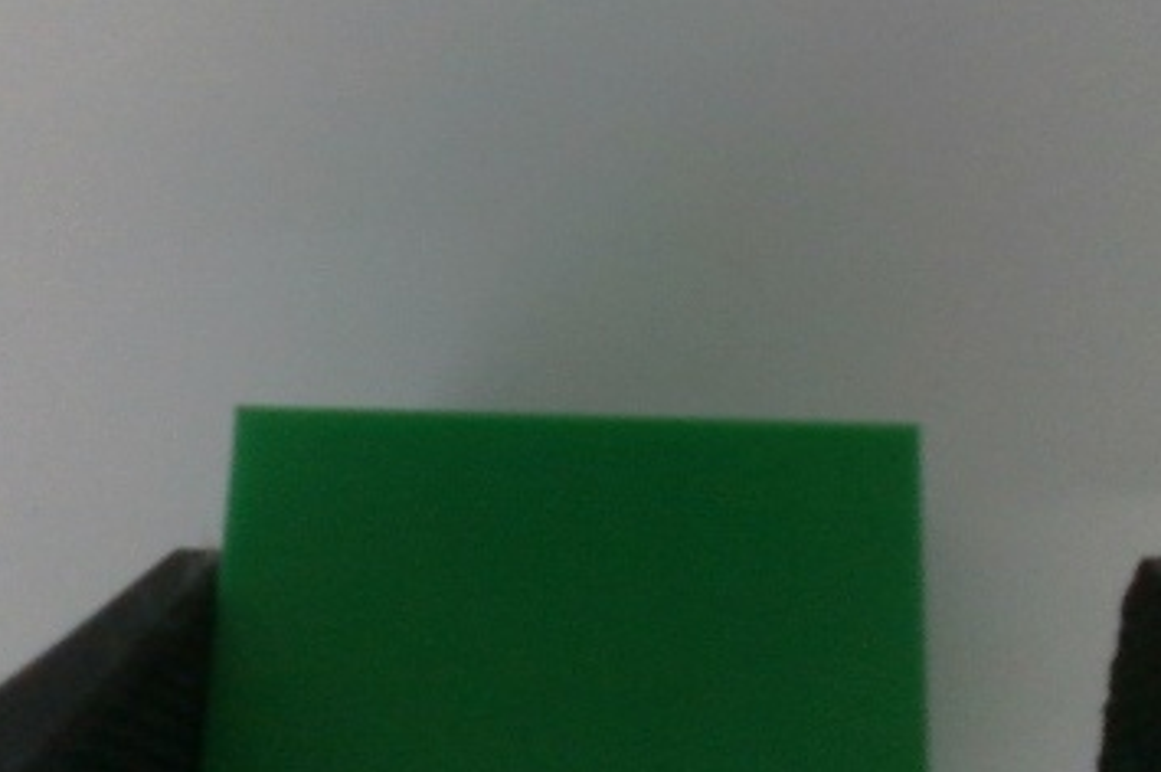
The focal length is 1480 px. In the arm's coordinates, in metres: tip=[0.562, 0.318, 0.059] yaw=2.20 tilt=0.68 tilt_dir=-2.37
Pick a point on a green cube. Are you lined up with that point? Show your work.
Green cube: at (573, 632)
Spot straight below the gripper: (681, 659)
Gap right in the image ≈ -0.007 m
Gap up in the image ≈ 0.002 m
Image right, in the arm's axes = (cos(yaw), sin(yaw)) = (cos(2.20), sin(2.20)) = (-0.589, 0.808)
Image up, in the arm's axes = (-sin(yaw), cos(yaw)) = (-0.808, -0.589)
Move = gap right * image right + gap up * image up = -0.007 * (-0.589, 0.808) + 0.002 * (-0.808, -0.589) = (0.003, -0.007) m
Goal = tip + move = (0.562, 0.318) + (0.003, -0.007) = (0.565, 0.311) m
Length of the move = sqrt(0.003^2 + (-0.007)^2) = 0.008 m
Lined up (within 0.02 m)? 0.008 < 0.02, so yes
